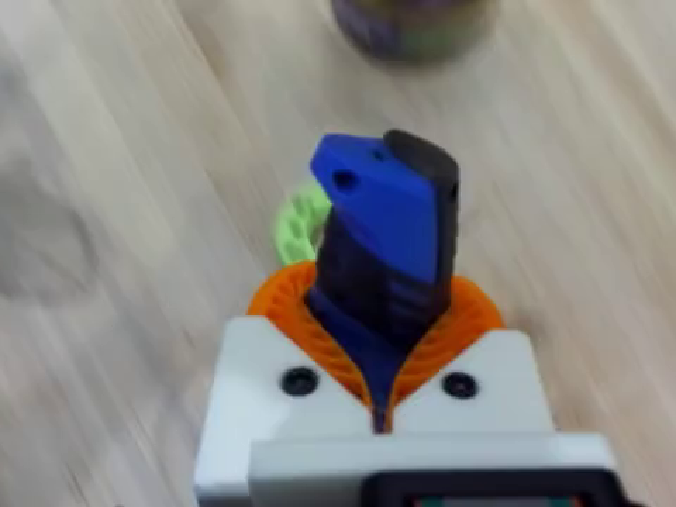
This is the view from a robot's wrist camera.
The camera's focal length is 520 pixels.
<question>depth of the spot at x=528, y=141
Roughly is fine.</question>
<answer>Roughly 43 cm.</answer>
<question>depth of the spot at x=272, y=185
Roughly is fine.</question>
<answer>43 cm.</answer>
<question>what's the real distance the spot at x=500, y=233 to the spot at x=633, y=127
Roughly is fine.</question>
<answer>It comes to 15 cm.</answer>
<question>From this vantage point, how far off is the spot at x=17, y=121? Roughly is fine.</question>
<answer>44 cm from the camera.</answer>
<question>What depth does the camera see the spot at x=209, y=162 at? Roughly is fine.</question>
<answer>Roughly 43 cm.</answer>
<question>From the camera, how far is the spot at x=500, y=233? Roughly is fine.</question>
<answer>Its depth is about 42 cm.</answer>
